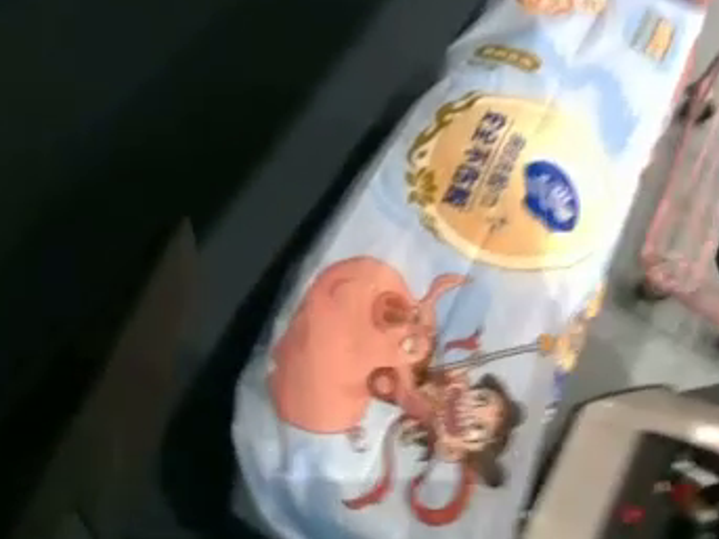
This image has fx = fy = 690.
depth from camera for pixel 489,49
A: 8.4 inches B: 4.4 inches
A
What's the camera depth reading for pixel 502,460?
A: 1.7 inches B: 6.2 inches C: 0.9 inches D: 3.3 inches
B
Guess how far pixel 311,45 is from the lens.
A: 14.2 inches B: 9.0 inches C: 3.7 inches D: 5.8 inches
A
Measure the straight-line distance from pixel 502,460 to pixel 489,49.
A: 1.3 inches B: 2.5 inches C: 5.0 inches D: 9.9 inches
C
